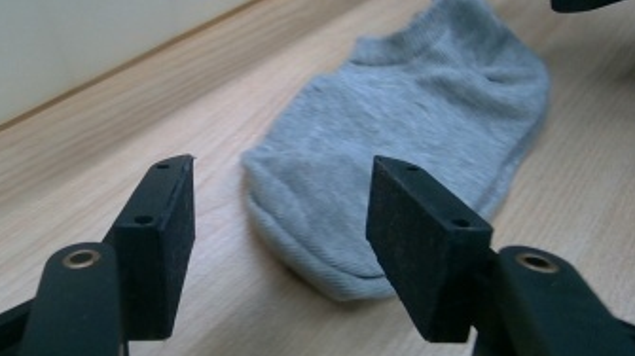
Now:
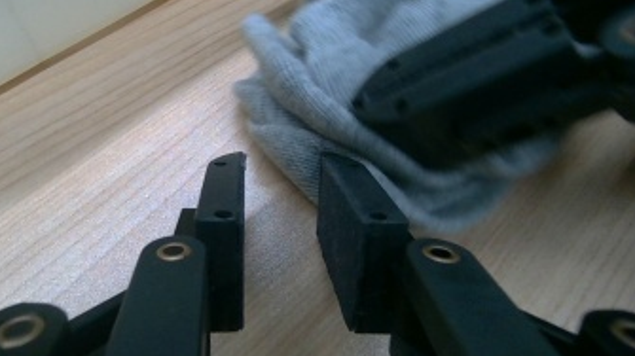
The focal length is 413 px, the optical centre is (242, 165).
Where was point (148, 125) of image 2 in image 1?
[157, 135]
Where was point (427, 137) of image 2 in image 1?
moved
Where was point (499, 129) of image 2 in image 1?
moved
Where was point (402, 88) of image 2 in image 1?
moved
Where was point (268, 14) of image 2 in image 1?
[247, 57]
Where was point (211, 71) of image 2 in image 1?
[204, 97]
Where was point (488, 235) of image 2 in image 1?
hidden
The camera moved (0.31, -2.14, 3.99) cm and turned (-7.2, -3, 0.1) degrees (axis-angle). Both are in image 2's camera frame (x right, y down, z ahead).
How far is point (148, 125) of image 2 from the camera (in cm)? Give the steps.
Match in image 1: (157, 135)
Lens distortion: small
Without the rotation = (157, 135) rotated by (7.2, 3, -0.1) degrees = (178, 83)
Parallax in y = 83 − 125 = -42 px
Pixels from centre = 83 − 165 = -82 px
Depth = (focal length × move down − pixels from centre × move ahead) ÷ parallax = (413 × (-2.14) − (-82) × 3.99) ÷ (-42) = (-883.82 − (-327.18)) ÷ (-42) = -556.64 ÷ (-42) = 13.3 cm
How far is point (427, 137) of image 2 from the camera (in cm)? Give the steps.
Match in image 1: it moved, so can't triangulate
Depth ≈ 8.2 cm
